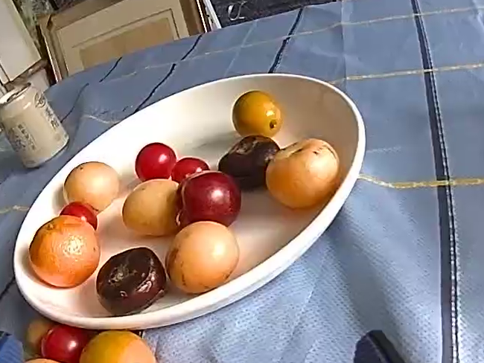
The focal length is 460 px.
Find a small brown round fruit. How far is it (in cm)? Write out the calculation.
Location: (204, 254)
Edges: (185, 291), (219, 223)
Span in the image = √((219 − 185)² + (291 − 223)²) = 76 px
Actual span ≈ 4.0 cm
Distance from the camera = focal length × actual span ÷ span in the image = 460 × 4.0 ÷ 76 = 24.2 cm
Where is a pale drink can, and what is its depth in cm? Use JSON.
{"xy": [35, 133], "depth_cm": 50.0}
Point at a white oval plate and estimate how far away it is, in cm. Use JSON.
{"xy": [192, 120], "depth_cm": 39.7}
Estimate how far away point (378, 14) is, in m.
0.489
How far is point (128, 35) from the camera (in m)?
1.425
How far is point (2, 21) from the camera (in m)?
1.482
